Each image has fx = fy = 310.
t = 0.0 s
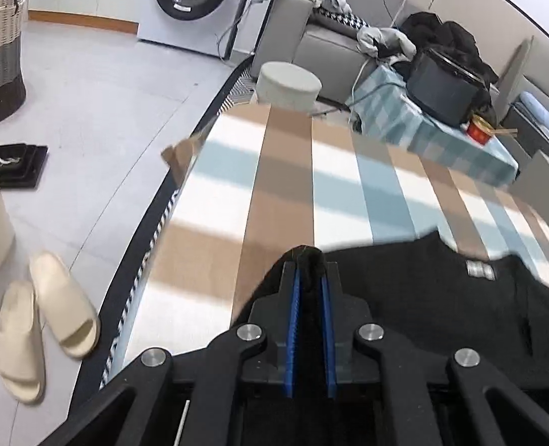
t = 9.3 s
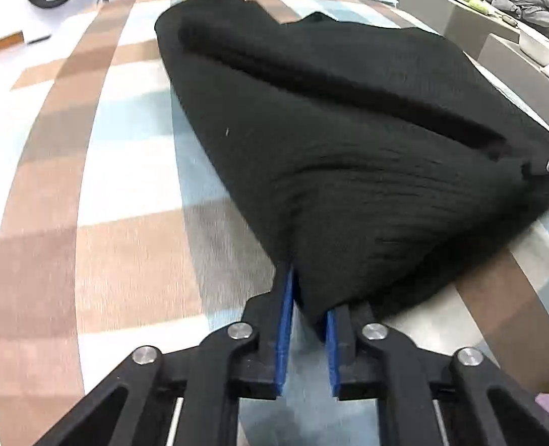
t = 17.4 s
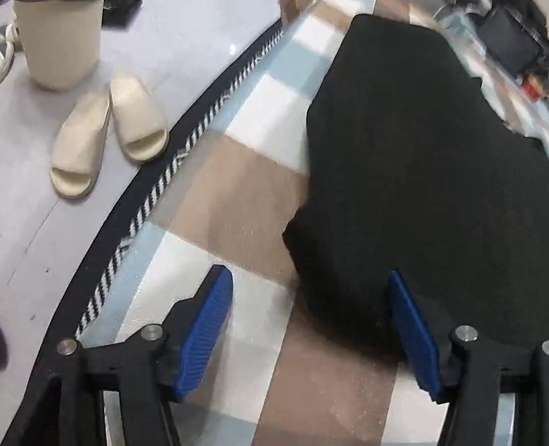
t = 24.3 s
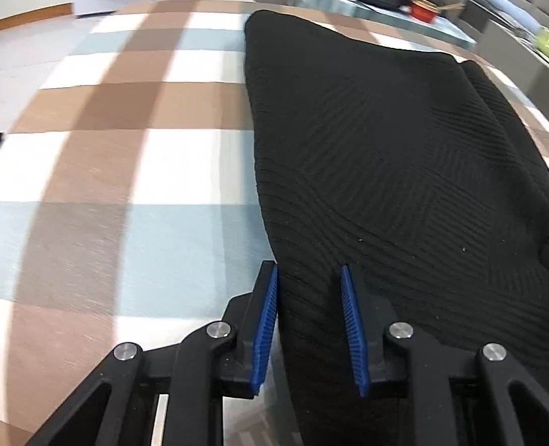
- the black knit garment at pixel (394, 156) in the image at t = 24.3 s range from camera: 190 mm
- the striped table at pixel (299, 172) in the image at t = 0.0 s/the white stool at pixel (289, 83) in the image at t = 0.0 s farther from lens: the white stool
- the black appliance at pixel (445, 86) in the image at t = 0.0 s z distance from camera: 919 mm
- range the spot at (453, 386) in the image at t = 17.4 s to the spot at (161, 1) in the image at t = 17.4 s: 1534 mm
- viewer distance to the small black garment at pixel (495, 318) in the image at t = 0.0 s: 270 mm
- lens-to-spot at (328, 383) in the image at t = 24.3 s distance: 114 mm
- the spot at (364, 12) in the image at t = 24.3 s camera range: 899 mm
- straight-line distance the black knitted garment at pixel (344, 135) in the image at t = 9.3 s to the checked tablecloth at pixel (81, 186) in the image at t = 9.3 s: 170 mm
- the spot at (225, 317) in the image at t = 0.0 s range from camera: 235 mm
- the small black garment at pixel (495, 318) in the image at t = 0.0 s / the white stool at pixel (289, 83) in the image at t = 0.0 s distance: 1298 mm
